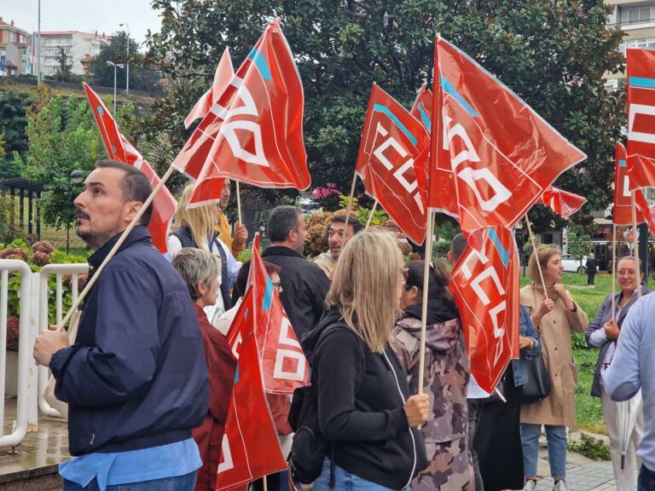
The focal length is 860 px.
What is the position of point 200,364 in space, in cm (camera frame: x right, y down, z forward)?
(-46, 43, 309)

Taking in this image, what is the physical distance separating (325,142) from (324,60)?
110 inches

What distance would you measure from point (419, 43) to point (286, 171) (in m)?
15.6

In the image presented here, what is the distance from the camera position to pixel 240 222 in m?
6.16

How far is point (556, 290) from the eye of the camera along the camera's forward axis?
7.15m

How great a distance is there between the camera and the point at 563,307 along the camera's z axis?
7.35 m

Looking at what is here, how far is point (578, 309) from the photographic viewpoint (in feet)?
24.2

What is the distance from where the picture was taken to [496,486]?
6.62 m

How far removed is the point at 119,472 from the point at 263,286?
1604mm

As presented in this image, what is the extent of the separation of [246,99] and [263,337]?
4.08 ft

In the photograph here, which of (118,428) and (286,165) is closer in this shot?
(118,428)

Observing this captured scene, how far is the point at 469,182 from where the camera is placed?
432 cm

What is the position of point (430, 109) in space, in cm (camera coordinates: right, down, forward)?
(91, -120, 759)

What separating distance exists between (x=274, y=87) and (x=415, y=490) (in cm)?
237

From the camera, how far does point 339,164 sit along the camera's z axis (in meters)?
20.5

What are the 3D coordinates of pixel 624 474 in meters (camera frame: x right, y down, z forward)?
(2.28, 1.76, 6.59)

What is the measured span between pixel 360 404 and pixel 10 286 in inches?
176

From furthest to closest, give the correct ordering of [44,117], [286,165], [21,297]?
[44,117] → [21,297] → [286,165]

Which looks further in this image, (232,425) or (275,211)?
(275,211)

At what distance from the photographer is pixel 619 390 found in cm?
413

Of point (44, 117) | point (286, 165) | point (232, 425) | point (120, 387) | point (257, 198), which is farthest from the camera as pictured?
point (44, 117)

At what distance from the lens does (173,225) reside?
6.61 m

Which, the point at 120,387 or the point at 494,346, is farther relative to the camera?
the point at 494,346
